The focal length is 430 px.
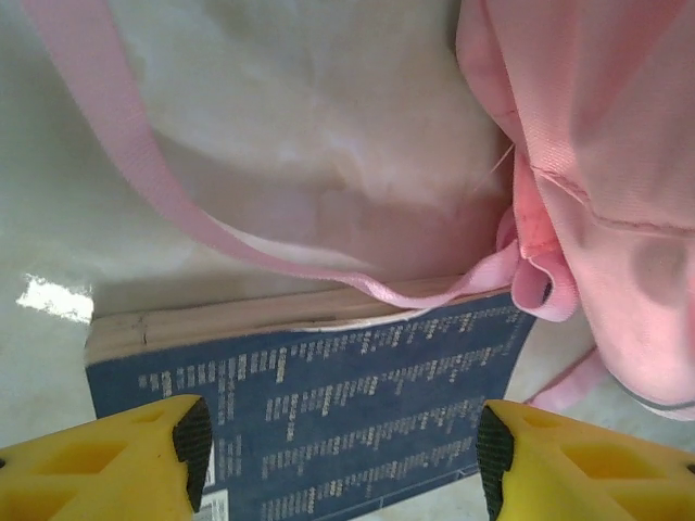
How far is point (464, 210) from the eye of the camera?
17.5 centimetres

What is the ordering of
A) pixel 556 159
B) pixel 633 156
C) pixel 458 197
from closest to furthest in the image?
pixel 633 156, pixel 556 159, pixel 458 197

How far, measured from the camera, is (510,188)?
0.592 feet

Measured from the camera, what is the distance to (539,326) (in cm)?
22.9

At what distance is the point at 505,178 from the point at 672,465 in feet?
0.434

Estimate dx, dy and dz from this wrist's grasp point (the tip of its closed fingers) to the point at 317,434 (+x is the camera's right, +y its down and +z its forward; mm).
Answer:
(-10, 38, 86)

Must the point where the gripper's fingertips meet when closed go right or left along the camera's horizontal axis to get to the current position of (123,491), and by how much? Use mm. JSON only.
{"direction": "left", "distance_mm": 32}

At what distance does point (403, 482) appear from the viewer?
8.74 inches

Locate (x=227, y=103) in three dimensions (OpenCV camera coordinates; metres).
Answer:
(-0.033, -0.047, 0.123)

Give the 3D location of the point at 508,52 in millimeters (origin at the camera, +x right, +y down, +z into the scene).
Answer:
(48, -60, 120)

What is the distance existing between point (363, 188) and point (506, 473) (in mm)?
101

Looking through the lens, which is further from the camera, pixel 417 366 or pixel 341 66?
pixel 417 366

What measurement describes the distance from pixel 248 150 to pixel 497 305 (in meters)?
0.127

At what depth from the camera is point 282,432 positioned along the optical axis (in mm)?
170

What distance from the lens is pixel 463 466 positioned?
0.791ft

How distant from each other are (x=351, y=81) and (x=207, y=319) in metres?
0.090

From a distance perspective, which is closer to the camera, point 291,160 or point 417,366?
point 291,160

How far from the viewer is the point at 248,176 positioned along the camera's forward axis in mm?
134

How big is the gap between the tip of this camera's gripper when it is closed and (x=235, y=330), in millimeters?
59

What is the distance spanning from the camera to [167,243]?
13.2 centimetres

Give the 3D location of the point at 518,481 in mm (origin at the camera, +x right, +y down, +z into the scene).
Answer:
(31, 38, 74)

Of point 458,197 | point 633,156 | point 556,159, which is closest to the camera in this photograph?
point 633,156

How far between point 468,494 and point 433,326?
0.157 m

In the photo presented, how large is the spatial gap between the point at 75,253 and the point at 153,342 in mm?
34

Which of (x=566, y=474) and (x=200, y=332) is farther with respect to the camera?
(x=200, y=332)

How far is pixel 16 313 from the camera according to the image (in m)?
0.122

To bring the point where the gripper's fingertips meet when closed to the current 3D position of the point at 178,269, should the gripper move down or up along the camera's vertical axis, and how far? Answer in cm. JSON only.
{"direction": "up", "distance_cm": 3.2}
